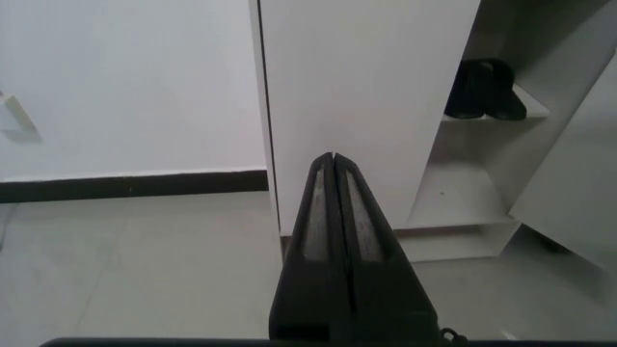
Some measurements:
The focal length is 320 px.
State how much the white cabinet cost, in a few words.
Can't tell from the photo.
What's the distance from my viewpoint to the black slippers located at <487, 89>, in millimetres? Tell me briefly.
That's 532 millimeters.
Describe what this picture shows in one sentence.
A dark gripper points toward a white cabinet with an open door and dark footwear on a shelf, next to a white wall and a pale floor.
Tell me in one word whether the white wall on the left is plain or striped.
Plain
